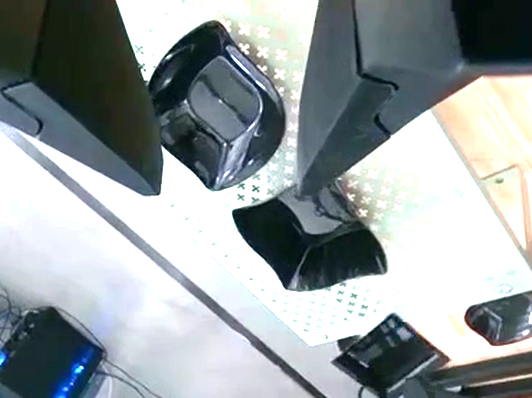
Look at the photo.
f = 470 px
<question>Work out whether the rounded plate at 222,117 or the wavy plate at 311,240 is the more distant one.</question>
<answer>The wavy plate.</answer>
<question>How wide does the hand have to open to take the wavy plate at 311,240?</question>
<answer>0.076 m.</answer>
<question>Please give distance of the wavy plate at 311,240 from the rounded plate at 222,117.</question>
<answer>0.110 m.</answer>
